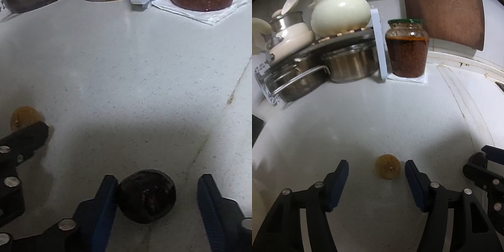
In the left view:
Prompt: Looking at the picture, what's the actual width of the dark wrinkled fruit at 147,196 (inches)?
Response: 1.2

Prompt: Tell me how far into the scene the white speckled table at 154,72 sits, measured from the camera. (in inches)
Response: 7.7

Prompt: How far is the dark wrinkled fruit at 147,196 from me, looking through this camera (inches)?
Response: 4.2

